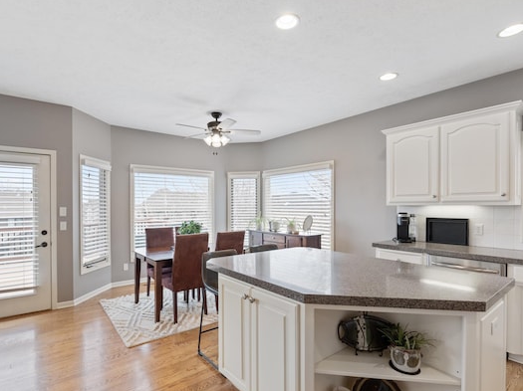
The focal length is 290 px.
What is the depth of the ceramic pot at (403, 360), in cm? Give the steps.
Opposite edges: (389, 360), (421, 360)
True size ≈ 15.8 cm
Size in the image = 421 - 389 = 32 px
Distance = focal length × true size / size in the image = 290 × 15.8 / 32 = 143.2 cm
